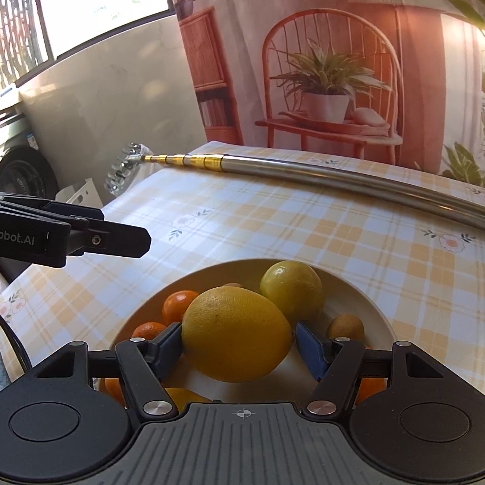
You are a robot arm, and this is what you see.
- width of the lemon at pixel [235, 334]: 2.0in
